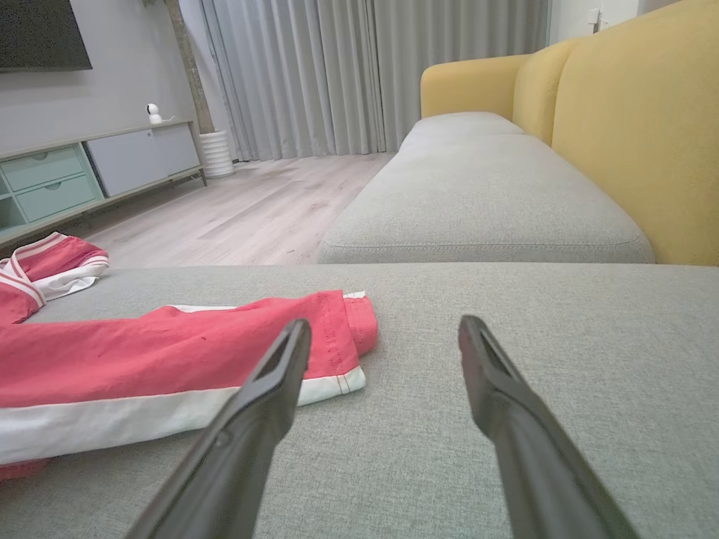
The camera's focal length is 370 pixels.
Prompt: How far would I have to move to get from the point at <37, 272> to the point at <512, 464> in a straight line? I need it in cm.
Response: 61.2 centimetres

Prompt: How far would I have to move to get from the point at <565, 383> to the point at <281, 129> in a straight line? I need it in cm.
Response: 406.4 centimetres

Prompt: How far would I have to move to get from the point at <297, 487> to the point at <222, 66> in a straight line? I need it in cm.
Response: 434.3 centimetres

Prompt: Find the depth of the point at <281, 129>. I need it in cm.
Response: 389.2 centimetres

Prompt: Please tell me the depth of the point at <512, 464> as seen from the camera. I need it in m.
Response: 0.066 metres

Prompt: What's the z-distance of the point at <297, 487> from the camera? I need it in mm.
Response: 187 millimetres

